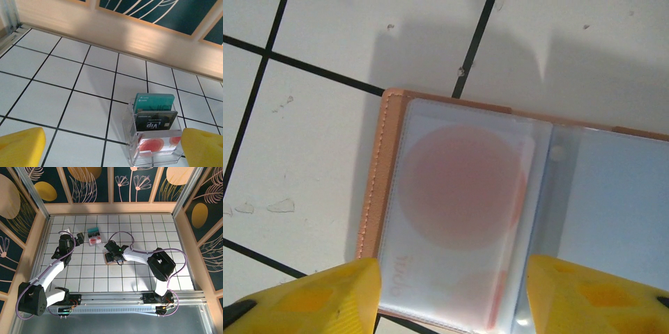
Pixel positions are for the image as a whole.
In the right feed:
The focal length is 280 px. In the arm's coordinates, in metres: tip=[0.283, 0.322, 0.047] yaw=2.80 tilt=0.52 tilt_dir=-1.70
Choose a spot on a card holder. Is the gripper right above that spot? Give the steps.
Card holder: at (372, 187)
Spot straight below the gripper: (459, 251)
Offset right in the image ≈ -0.040 m
Offset up in the image ≈ 0.028 m
Image right, in the arm's axes = (cos(yaw), sin(yaw)) = (cos(2.80), sin(2.80)) = (-0.942, 0.335)
Image up, in the arm's axes = (-sin(yaw), cos(yaw)) = (-0.335, -0.942)
Move = offset right * image right + offset up * image up = -0.040 * (-0.942, 0.335) + 0.028 * (-0.335, -0.942) = (0.028, -0.040) m
New position = tip + move = (0.283, 0.322) + (0.028, -0.040) = (0.311, 0.282) m
Distance to move = sqrt(0.028^2 + (-0.040)^2) = 0.049 m
Lined up (within 0.02 m)? 0.049 >= 0.02, so no
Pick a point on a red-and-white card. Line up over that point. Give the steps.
Red-and-white card: at (460, 187)
Spot straight below the gripper: (459, 251)
Offset right in the image ≈ 0.002 m
Offset up in the image ≈ 0.028 m
Image right, in the arm's axes = (cos(yaw), sin(yaw)) = (cos(2.80), sin(2.80)) = (-0.942, 0.335)
Image up, in the arm's axes = (-sin(yaw), cos(yaw)) = (-0.335, -0.942)
Move = offset right * image right + offset up * image up = 0.002 * (-0.942, 0.335) + 0.028 * (-0.335, -0.942) = (-0.011, -0.026) m
New position = tip + move = (0.283, 0.322) + (-0.011, -0.026) = (0.272, 0.296) m
Distance to move = sqrt((-0.011)^2 + (-0.026)^2) = 0.028 m
Lined up already (within 0.02 m)? 0.028 >= 0.02, so no
